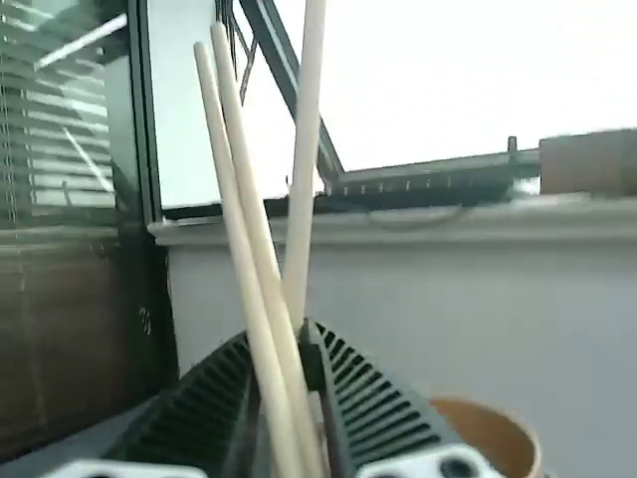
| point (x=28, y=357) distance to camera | 540 mm |
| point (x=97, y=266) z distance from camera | 608 mm |
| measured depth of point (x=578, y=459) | 380 mm |
